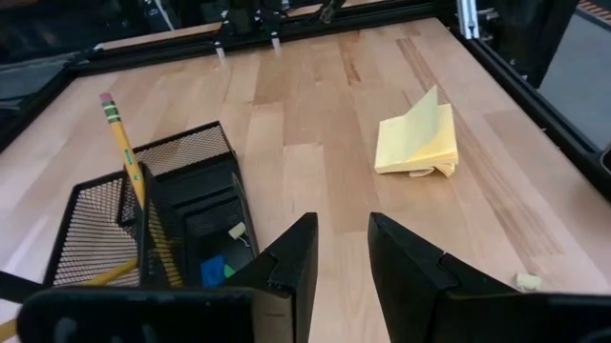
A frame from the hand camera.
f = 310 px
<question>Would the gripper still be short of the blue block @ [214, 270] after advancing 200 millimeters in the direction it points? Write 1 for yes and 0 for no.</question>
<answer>0</answer>
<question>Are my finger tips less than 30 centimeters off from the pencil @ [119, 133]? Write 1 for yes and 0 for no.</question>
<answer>1</answer>
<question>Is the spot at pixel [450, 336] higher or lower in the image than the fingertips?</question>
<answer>lower</answer>
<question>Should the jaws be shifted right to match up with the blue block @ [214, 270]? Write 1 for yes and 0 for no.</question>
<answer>0</answer>
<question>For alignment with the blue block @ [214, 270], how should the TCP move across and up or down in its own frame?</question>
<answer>91 millimeters to the left / 111 millimeters down</answer>
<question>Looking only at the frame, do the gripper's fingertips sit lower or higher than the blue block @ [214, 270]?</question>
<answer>higher</answer>
